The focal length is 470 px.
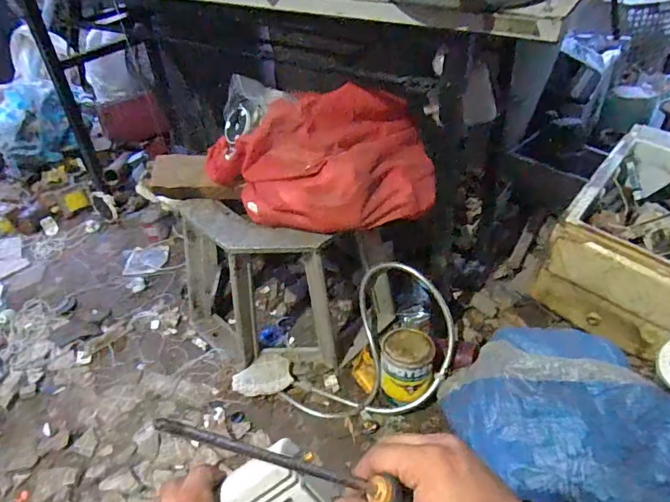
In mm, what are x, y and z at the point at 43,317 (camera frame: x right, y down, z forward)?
(-749, 172, 1200)

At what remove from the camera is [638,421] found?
68.8cm

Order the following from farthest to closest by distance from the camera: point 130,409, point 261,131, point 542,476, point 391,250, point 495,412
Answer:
point 391,250 > point 130,409 > point 261,131 > point 495,412 > point 542,476

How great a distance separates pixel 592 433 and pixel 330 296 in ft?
2.115

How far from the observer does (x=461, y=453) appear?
295mm

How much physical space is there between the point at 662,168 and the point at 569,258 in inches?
15.16

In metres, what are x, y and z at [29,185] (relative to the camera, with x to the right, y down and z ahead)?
(-1.055, -0.227, 1.615)

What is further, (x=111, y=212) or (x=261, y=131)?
(x=111, y=212)

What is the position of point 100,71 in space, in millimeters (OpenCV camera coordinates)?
(-870, -664, 1731)

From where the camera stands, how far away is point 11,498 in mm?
852

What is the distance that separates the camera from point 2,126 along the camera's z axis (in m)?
1.508

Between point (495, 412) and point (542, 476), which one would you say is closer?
point (542, 476)

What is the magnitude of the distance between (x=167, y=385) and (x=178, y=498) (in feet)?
2.510

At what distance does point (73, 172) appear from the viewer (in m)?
1.650

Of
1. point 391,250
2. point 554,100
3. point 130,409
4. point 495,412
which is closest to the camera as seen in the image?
point 495,412

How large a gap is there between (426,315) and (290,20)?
26.83 inches

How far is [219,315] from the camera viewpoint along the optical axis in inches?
45.72

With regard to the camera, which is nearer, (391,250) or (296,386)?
(296,386)

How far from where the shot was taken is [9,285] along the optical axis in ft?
4.196

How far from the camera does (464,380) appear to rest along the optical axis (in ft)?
2.682

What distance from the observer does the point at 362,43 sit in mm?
812

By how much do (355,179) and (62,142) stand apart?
1.256m

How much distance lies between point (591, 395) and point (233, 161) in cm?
72.4
